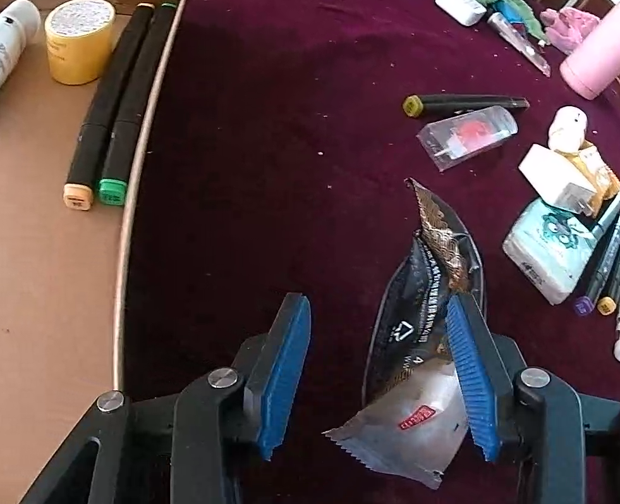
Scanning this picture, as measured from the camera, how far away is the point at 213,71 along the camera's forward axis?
0.664 ft

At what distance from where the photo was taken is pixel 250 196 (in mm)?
178

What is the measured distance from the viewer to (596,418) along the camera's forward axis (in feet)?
0.203

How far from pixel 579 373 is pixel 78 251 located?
27.3cm

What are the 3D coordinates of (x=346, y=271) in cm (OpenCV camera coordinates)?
(1.7, 0.9, 17.6)

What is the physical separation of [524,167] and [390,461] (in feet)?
0.712

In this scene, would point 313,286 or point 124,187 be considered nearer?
point 124,187

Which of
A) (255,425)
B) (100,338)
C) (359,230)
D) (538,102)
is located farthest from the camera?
(538,102)

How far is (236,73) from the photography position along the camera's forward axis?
0.681ft

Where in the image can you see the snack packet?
(425, 317)

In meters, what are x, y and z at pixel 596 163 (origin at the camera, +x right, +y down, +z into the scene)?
(0.240, -0.070, 0.254)

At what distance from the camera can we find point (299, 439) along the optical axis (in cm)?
13.8

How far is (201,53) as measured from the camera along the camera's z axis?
0.206 m

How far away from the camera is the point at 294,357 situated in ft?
0.319

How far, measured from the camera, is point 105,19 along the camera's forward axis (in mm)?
151

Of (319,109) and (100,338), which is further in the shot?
(319,109)

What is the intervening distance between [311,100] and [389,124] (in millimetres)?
51

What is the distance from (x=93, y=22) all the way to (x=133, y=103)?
5.3 cm
